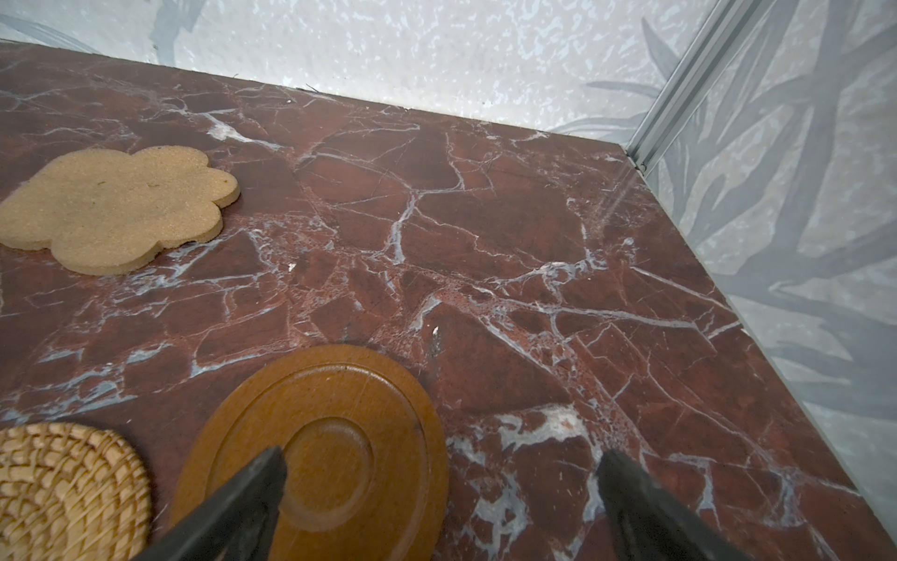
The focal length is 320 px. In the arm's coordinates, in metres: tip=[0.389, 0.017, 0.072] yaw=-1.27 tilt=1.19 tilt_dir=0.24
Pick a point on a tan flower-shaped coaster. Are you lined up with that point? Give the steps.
Tan flower-shaped coaster: at (107, 205)
Going straight down, the gripper lands at: (415, 498)
Error right in the picture ≈ -0.204 m
Error up in the picture ≈ 0.149 m
Picture right, in the arm's axes = (cos(yaw), sin(yaw)) = (cos(-1.27), sin(-1.27)) = (0.296, -0.955)
Picture up, in the arm's axes = (-sin(yaw), cos(yaw)) = (0.955, 0.296)
Move = error right * picture right + error up * picture up = -0.204 * (0.296, -0.955) + 0.149 * (0.955, 0.296) = (0.082, 0.239) m
Goal = tip + move = (0.389, 0.017) + (0.082, 0.239) = (0.471, 0.256) m
Distance to move = sqrt(0.082^2 + 0.239^2) = 0.253 m
Lined up (within 0.02 m)? 0.253 >= 0.02, so no
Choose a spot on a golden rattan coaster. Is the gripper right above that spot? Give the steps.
Golden rattan coaster: at (73, 476)
Going straight down, the gripper lands at: (415, 498)
Error right in the picture ≈ -0.135 m
Error up in the picture ≈ 0.006 m
Picture right, in the arm's axes = (cos(yaw), sin(yaw)) = (cos(-1.27), sin(-1.27)) = (0.296, -0.955)
Picture up, in the arm's axes = (-sin(yaw), cos(yaw)) = (0.955, 0.296)
Move = error right * picture right + error up * picture up = -0.135 * (0.296, -0.955) + 0.006 * (0.955, 0.296) = (-0.034, 0.131) m
Goal = tip + move = (0.389, 0.017) + (-0.034, 0.131) = (0.355, 0.148) m
Distance to move = sqrt((-0.034)^2 + 0.131^2) = 0.135 m
Lined up (within 0.02 m)? 0.135 >= 0.02, so no
